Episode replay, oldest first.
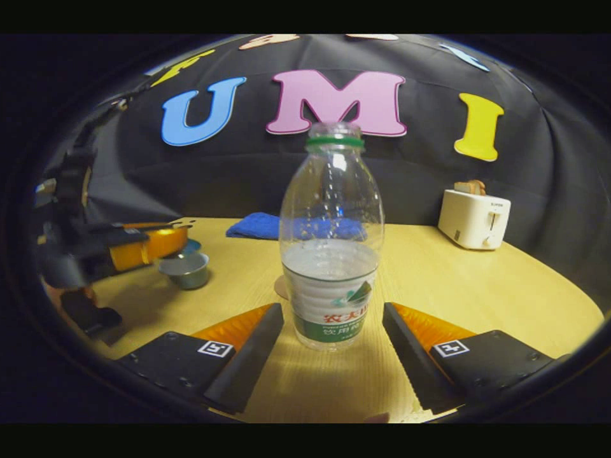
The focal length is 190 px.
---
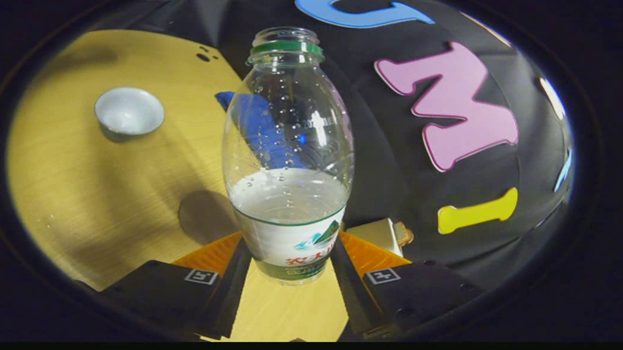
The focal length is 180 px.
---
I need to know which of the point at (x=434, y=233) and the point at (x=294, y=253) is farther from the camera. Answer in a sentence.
Of the pair the point at (x=434, y=233) and the point at (x=294, y=253), the one farther out is the point at (x=434, y=233).
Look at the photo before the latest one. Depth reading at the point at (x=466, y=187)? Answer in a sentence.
The point at (x=466, y=187) has a depth from the camera of 15.7 inches.
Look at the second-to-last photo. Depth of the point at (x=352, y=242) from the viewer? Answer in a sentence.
Judging by eye, the point at (x=352, y=242) is 4.4 inches from the camera.
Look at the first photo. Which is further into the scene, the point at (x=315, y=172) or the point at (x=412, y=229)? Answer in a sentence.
Comparing the point at (x=315, y=172) with the point at (x=412, y=229), the object at greater depth is the point at (x=412, y=229).
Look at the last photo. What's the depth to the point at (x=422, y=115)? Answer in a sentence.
The point at (x=422, y=115) has a depth from the camera of 13.6 inches.
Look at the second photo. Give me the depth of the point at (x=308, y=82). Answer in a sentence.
The point at (x=308, y=82) is at a depth of 2.7 inches.
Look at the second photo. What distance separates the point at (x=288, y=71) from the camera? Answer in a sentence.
Relative to the camera, the point at (x=288, y=71) sits at a depth of 2.6 inches.
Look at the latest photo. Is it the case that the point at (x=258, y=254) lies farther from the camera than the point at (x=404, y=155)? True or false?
False.
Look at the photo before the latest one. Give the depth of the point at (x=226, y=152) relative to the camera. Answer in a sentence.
The point at (x=226, y=152) is at a depth of 22.5 inches.
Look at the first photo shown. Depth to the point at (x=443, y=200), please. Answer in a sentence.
Looking through the camera, the point at (x=443, y=200) is about 19.9 inches away.
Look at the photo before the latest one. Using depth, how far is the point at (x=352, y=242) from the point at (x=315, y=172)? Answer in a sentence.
The 3D distance between the point at (x=352, y=242) and the point at (x=315, y=172) comes to 2.1 inches.
